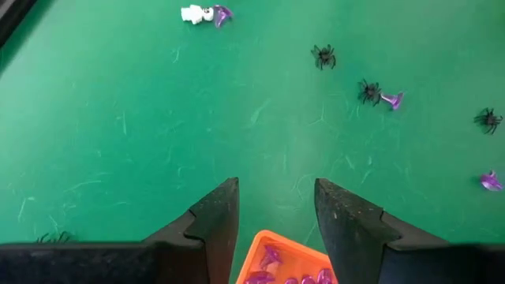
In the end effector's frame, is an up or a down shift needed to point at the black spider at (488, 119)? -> Down.
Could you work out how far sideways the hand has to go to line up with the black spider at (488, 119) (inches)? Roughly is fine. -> 11in to the right.
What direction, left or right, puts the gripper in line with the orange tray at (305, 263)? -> Right.
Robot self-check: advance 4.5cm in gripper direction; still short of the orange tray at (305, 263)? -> Yes.
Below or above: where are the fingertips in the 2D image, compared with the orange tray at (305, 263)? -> Above.
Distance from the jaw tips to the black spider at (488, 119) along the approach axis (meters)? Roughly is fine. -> Around 0.21m.
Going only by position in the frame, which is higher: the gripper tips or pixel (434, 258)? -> The gripper tips.
